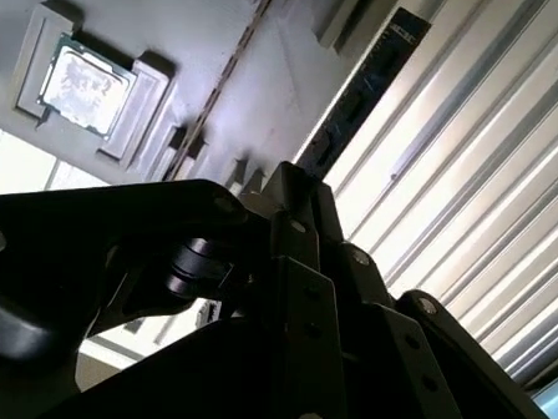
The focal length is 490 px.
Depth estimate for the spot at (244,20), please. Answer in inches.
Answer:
9
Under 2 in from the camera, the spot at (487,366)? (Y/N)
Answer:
N
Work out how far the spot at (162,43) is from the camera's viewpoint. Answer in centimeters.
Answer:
23
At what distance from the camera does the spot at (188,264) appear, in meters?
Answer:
0.10
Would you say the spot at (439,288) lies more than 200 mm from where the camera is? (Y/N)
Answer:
Y
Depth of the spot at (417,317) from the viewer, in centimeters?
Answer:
11
